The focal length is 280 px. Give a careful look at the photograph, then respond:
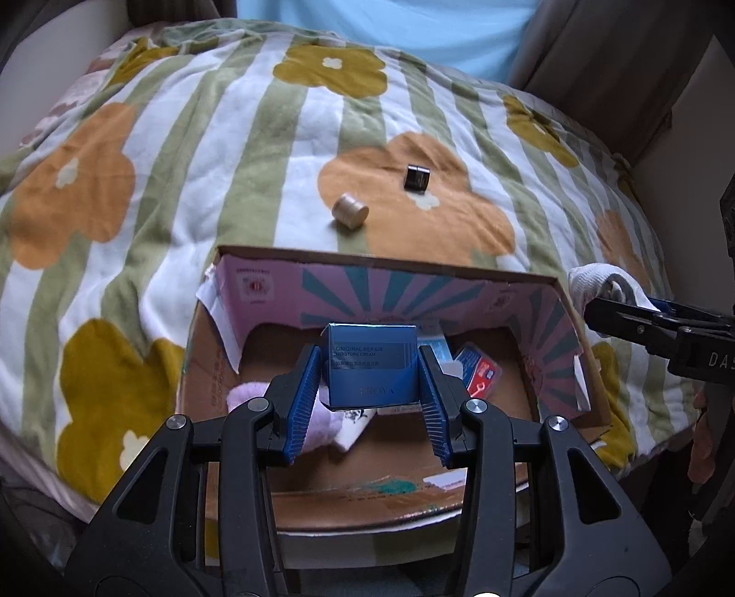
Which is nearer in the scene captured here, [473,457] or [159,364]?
[473,457]

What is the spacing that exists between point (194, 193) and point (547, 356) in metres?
0.46

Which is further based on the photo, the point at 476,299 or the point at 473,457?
the point at 476,299

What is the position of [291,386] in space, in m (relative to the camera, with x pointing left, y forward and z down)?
(0.025, 0.092, 0.029)

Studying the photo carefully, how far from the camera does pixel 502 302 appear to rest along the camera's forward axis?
26.3cm

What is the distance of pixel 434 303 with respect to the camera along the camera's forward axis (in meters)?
0.25

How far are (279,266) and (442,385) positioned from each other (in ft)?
0.50

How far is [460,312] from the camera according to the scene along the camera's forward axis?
26.5 cm

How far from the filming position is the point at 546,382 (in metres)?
0.25

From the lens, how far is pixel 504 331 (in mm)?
306

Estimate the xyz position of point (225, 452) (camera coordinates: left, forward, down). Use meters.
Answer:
(0.036, 0.058, 0.039)

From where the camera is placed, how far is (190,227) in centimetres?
27.5

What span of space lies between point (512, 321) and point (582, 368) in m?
0.10

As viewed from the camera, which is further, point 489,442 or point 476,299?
point 476,299

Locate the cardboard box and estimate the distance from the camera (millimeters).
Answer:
[381,269], 212 millimeters

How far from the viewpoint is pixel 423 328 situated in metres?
0.26

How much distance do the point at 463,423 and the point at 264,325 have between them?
217 millimetres

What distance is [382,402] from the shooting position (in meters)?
0.11
